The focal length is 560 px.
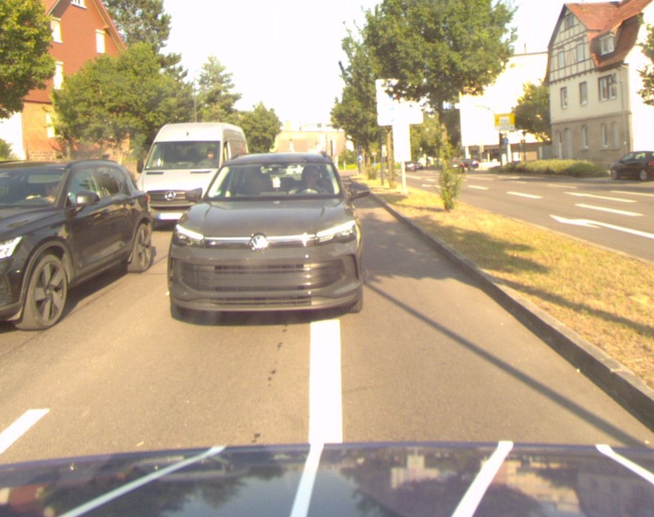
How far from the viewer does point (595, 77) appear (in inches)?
1392

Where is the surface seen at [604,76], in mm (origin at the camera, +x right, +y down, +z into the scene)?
(17710, -11585, 34381)

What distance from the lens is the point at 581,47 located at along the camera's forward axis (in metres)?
36.8

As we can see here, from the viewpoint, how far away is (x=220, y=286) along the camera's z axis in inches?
184

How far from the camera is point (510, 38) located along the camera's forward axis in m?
12.2

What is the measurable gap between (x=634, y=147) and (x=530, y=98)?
21.9 metres

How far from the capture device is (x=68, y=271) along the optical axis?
5.82 meters

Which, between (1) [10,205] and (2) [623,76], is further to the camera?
(2) [623,76]

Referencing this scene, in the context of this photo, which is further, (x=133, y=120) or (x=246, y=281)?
(x=133, y=120)

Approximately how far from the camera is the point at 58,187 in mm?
6133

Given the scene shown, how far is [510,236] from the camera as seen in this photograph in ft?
33.6

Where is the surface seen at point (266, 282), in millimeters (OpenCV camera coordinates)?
(-501, 181, 4703)

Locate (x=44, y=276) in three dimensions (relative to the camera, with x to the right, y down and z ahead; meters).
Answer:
(-2.66, 0.15, 5.31)

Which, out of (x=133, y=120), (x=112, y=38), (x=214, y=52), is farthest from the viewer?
(x=214, y=52)

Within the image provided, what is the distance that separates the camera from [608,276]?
690cm

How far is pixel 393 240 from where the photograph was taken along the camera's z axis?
36.6ft

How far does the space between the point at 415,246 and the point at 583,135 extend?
33.3 metres

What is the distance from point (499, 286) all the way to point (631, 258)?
3191mm

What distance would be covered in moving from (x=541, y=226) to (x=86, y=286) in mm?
9626

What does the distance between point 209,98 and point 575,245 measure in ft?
146

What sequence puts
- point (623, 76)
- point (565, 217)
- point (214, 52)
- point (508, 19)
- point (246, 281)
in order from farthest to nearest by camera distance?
1. point (214, 52)
2. point (623, 76)
3. point (565, 217)
4. point (508, 19)
5. point (246, 281)

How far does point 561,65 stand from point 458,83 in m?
33.6

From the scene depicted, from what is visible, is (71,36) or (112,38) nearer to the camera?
(71,36)
